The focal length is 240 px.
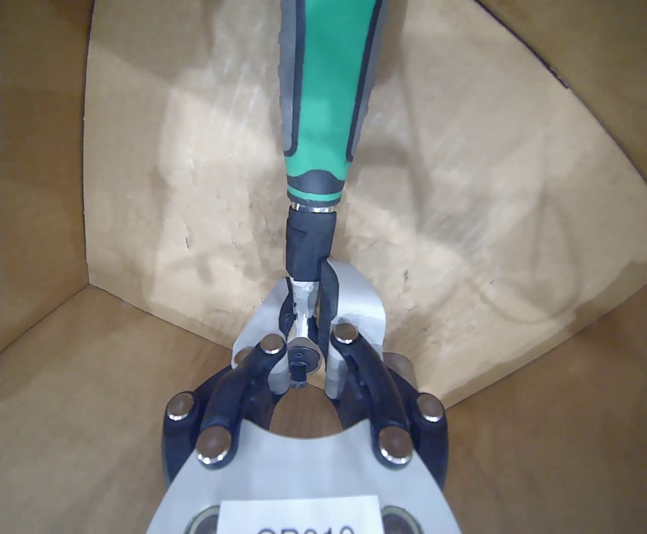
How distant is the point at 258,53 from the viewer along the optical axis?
3.86 inches

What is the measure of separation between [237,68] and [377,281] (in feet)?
0.435

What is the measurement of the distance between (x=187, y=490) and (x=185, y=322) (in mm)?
168

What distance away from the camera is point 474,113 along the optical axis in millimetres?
100

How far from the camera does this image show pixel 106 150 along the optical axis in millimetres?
131

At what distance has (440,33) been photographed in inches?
3.40

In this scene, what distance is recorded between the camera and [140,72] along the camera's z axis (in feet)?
0.352

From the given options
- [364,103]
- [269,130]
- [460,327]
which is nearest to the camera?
[364,103]

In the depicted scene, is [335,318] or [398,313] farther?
[398,313]

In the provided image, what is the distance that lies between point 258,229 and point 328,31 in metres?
0.099

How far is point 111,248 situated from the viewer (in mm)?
169

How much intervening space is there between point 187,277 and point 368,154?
5.73 inches

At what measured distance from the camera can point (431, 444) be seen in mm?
65

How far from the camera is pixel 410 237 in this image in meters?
0.136

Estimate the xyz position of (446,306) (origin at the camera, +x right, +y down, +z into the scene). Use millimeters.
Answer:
(83, 27, 157)

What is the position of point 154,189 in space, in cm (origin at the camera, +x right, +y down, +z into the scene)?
(-9.7, -4.5, 14.0)

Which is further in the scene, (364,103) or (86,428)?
(86,428)

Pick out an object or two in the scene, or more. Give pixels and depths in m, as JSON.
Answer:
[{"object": "screwdriver", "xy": [323, 100], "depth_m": 0.087}]
